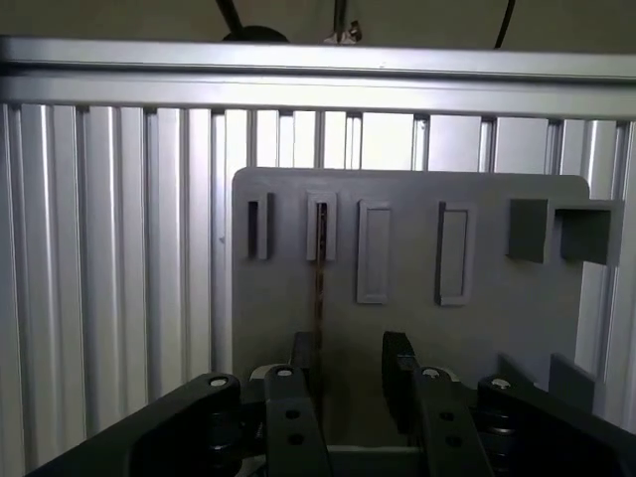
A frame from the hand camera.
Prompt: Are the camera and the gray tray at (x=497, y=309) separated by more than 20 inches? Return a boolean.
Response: False

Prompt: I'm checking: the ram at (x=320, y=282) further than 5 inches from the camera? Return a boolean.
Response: True

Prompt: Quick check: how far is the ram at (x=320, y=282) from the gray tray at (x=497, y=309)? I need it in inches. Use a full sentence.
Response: The ram at (x=320, y=282) and the gray tray at (x=497, y=309) sit about 4.2 inches from each other.

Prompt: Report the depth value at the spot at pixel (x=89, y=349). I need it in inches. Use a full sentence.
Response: Relative to the camera, the spot at pixel (x=89, y=349) sits at a depth of 9.5 inches.

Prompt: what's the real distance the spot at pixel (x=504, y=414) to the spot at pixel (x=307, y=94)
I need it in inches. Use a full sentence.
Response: distance from the spot at pixel (x=504, y=414) to the spot at pixel (x=307, y=94) is roughly 7.4 inches

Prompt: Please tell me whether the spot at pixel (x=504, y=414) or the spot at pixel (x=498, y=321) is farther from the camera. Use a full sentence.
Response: In this photo, of the spot at pixel (x=504, y=414) and the spot at pixel (x=498, y=321), the more distant one is the spot at pixel (x=498, y=321).

